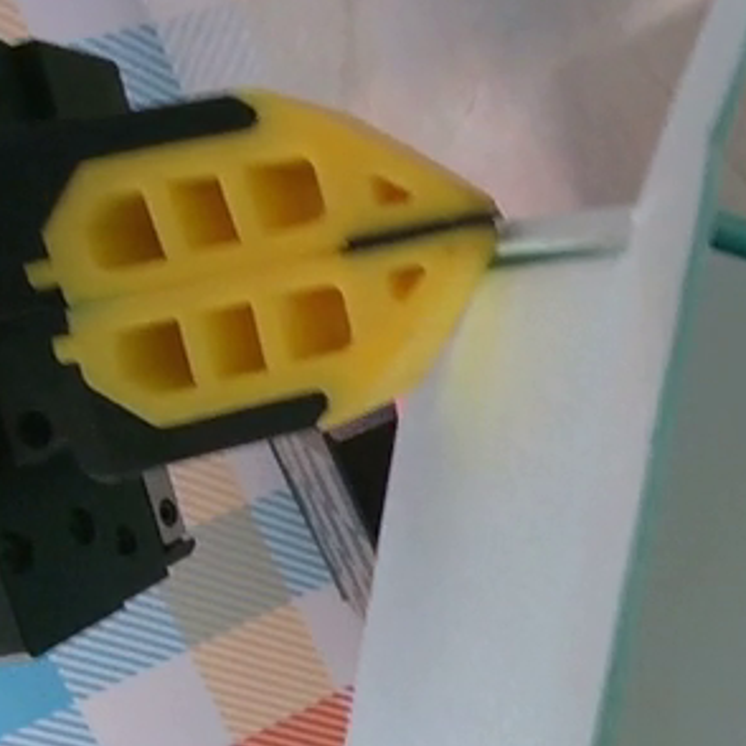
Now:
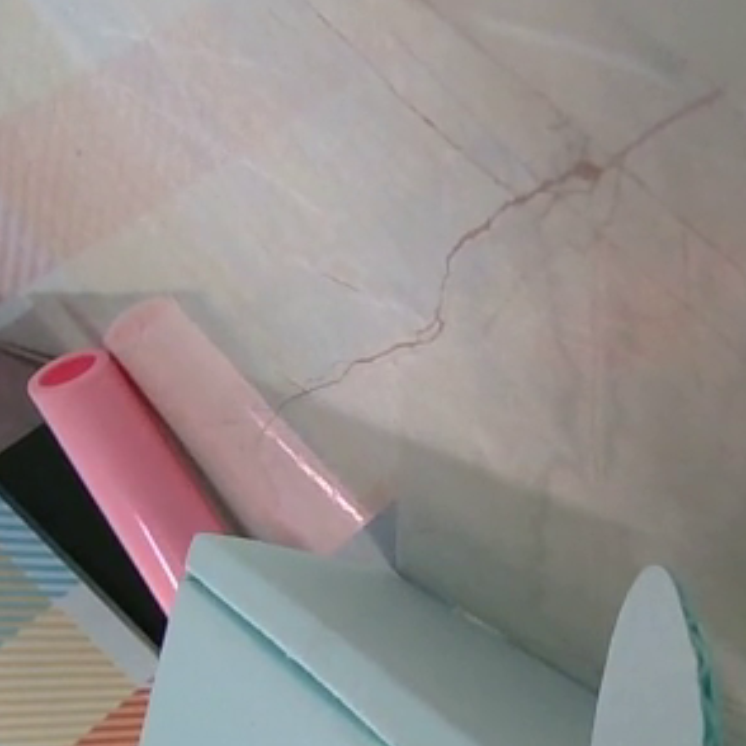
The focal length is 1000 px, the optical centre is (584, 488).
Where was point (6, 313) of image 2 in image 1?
hidden
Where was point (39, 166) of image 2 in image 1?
hidden
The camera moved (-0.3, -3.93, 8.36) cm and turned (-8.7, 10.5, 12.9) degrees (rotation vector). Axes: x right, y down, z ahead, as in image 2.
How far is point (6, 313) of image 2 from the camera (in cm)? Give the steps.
Same point in image 1: hidden, so can't triangulate
Depth by eye ≈ 37.3 cm
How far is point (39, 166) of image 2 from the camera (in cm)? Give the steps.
Same point in image 1: hidden, so can't triangulate
Depth by eye ≈ 17.5 cm
